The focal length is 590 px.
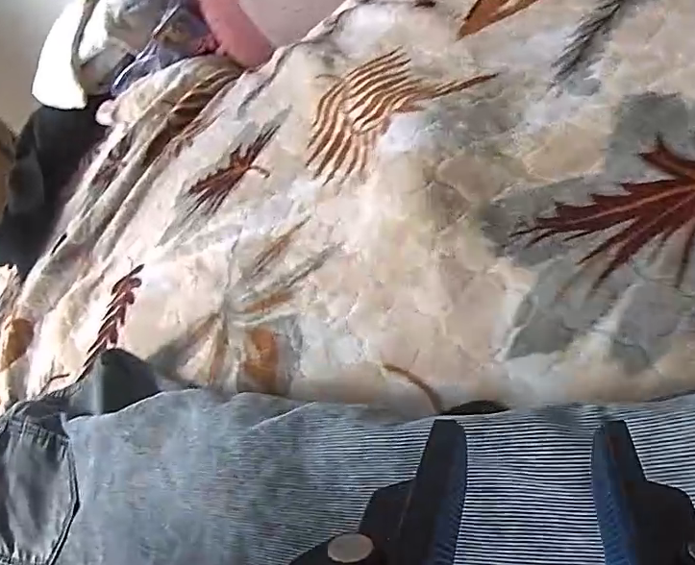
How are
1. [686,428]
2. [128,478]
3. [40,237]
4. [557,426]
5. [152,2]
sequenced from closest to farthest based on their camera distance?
[686,428] < [557,426] < [128,478] < [152,2] < [40,237]

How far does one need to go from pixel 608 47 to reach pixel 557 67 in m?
0.03

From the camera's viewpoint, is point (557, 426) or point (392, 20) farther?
point (392, 20)

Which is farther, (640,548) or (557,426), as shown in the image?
(557,426)

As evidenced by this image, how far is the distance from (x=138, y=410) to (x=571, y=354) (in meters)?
0.25

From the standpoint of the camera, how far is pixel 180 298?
0.44 m

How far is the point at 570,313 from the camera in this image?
0.696ft

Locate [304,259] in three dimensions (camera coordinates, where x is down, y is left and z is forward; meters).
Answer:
(-0.013, 0.027, 0.359)

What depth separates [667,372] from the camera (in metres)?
0.17

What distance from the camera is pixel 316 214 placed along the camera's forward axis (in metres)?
0.38

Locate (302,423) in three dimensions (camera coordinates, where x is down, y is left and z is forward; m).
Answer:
(0.057, 0.020, 0.239)

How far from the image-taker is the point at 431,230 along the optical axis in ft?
0.91

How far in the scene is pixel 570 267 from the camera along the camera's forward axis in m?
0.22

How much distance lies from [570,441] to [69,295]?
0.56 m

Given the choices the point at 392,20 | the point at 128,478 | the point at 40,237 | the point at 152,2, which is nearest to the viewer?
the point at 128,478

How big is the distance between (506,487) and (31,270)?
910 millimetres

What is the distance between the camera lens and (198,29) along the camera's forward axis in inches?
29.61

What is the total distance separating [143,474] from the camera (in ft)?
1.00

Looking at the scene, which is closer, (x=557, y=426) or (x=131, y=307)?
(x=557, y=426)

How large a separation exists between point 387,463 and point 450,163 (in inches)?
6.10

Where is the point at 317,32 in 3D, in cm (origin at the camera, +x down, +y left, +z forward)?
(-27.8, 4.6, 62.7)

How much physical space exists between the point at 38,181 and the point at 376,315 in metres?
0.83

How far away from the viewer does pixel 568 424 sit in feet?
0.56
